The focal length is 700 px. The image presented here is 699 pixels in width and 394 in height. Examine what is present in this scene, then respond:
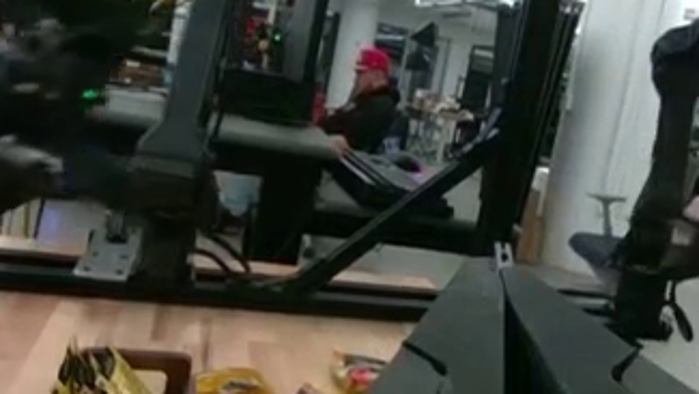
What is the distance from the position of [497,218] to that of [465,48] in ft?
12.457

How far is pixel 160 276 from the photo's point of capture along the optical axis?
736mm

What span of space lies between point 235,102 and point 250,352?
625mm

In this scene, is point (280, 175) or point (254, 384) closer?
point (254, 384)

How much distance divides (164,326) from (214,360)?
0.242 feet

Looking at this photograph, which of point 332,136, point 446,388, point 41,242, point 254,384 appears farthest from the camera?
point 332,136

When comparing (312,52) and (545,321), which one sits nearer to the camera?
(545,321)

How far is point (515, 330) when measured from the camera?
0.277 ft

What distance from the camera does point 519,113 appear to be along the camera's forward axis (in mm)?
758

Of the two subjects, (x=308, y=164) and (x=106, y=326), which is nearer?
(x=106, y=326)

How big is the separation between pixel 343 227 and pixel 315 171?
9.3 cm

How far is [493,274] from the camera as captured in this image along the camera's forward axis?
99 mm

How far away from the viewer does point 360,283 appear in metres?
0.833

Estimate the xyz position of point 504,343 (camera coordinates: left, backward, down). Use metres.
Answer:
(-0.018, -0.081, 0.017)

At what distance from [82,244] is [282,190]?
0.952ft

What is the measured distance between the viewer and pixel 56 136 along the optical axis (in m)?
0.482

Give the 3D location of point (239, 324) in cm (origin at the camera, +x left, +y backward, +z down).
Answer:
(10.3, -70.0, 12.2)

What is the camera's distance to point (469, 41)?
4408 millimetres

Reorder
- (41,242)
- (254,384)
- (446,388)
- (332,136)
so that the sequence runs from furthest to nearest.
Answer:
(332,136) → (41,242) → (254,384) → (446,388)

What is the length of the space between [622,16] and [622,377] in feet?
11.783

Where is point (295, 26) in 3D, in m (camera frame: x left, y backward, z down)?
(0.089, -1.207, -0.292)

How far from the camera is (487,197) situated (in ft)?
2.573

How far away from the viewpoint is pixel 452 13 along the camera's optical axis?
4413 millimetres
